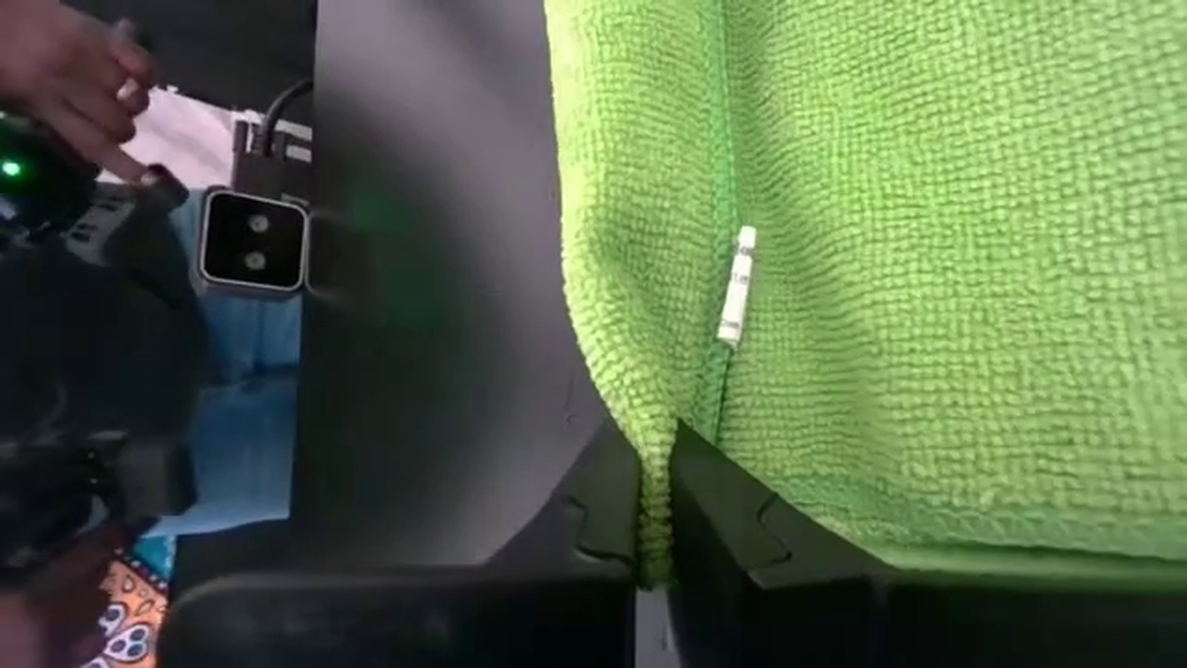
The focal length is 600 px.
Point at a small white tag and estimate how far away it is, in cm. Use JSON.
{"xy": [737, 288], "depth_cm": 12.4}
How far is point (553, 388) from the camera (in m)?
0.168
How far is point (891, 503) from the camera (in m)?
0.101
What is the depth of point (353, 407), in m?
0.257
